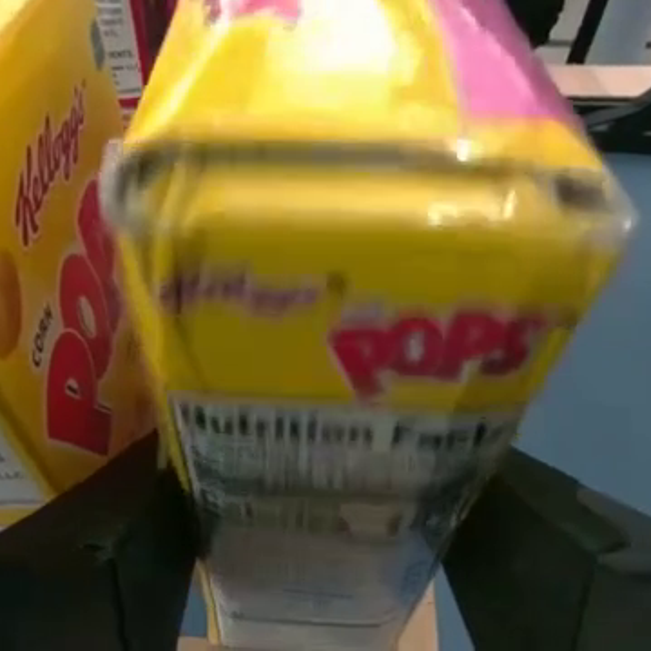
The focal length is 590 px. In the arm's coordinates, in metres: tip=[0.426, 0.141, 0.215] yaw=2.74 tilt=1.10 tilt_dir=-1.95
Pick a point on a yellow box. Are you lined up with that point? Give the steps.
Yellow box: pixel (372, 343)
Where the gripper would land if it went straight down: (313, 432)
Gap right in the picture ~ 0.003 m
Gap up in the picture ~ -0.027 m (measured in the arm's xy plane; from this camera angle, the point appears above the landing spot)
Picture right, in the arm's axes = (cos(yaw), sin(yaw)) = (cos(2.74), sin(2.74)) = (-0.920, 0.391)
Picture up, in the arm's axes = (-sin(yaw), cos(yaw)) = (-0.391, -0.920)
Move = gap right * picture right + gap up * picture up = 0.003 * (-0.920, 0.391) + (-0.027) * (-0.391, -0.920) = (0.008, 0.026) m
New position = tip + move = (0.426, 0.141) + (0.008, 0.026) = (0.434, 0.167) m
Distance to move = sqrt(0.008**2 + 0.026**2) = 0.027 m
Lined up (within 0.02 m)? 0.027 >= 0.02, so no
